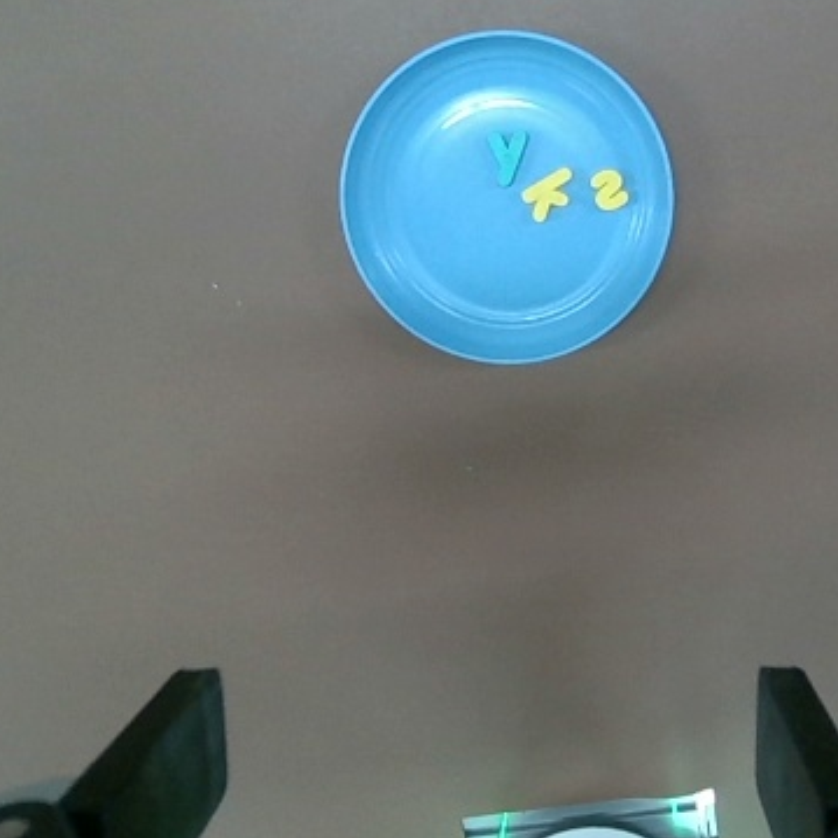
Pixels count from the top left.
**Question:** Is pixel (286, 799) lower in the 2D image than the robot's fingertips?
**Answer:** Yes.

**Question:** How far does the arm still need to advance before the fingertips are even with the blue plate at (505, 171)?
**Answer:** 39.4 centimeters more.

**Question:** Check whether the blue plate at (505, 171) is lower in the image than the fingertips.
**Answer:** No.

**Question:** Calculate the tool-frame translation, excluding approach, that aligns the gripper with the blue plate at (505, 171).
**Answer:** It's 1.8 centimeters left and 13.3 centimeters up in the gripper's frame.

